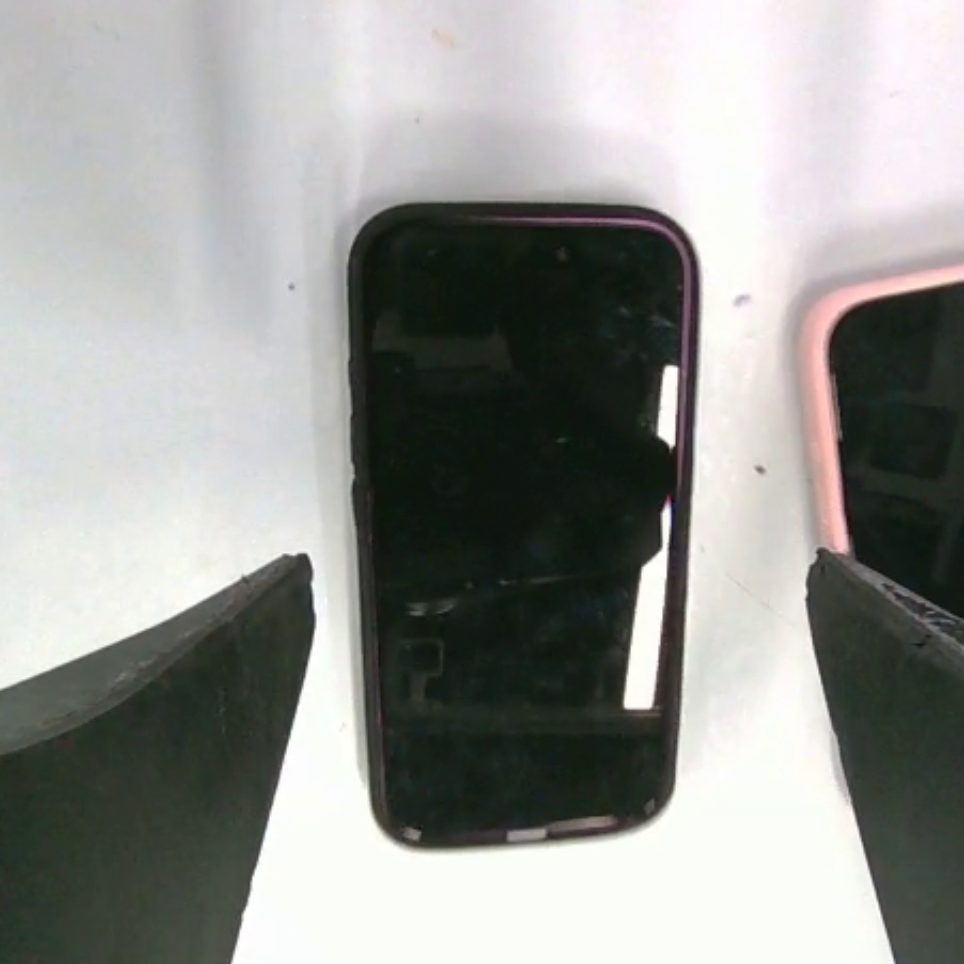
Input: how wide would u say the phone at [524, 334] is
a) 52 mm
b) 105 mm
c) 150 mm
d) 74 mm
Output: d
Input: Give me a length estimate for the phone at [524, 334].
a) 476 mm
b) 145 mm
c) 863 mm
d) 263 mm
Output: b
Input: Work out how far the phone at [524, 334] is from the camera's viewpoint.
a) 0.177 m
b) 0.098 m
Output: a
